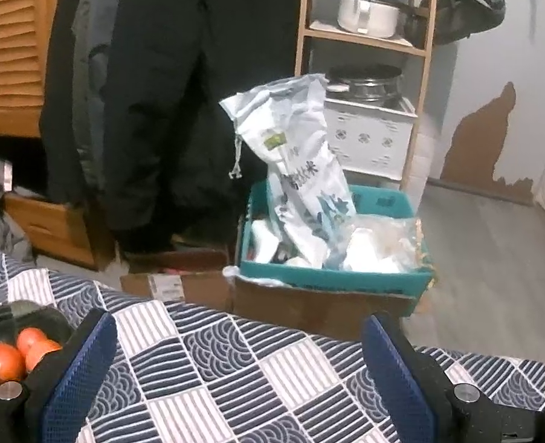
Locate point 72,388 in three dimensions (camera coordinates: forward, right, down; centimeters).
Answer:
(7.6, -4.8, 4.2)

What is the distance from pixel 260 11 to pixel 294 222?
44.2 cm

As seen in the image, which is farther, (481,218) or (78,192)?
(481,218)

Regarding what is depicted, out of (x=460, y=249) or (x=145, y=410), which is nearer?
(x=145, y=410)

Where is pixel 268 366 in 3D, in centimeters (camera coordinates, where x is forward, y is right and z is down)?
(43.3, -0.3, 17.7)

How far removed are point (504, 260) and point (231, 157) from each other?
1182mm

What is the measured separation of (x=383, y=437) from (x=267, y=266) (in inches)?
13.22

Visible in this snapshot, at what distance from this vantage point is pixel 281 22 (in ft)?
2.44

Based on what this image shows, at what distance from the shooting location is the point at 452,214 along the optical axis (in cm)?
150.3

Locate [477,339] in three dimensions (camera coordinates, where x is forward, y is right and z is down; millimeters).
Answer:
(951, 615, 349)

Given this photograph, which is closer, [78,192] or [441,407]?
[441,407]

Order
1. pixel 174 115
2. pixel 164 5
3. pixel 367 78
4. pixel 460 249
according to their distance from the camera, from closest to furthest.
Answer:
pixel 164 5, pixel 174 115, pixel 367 78, pixel 460 249

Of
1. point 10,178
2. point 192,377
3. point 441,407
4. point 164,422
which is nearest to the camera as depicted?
point 441,407

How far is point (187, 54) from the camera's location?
1.966 feet

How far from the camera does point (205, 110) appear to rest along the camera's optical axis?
2.229 feet

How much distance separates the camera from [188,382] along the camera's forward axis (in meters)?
0.40

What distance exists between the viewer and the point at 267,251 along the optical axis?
2.281ft

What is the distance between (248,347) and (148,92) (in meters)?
0.44

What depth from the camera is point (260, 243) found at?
0.71m

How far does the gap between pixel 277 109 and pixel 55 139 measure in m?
0.47

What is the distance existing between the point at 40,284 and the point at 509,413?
1.924 feet

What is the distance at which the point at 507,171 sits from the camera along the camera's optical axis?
1589 mm

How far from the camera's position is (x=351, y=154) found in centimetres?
83.3
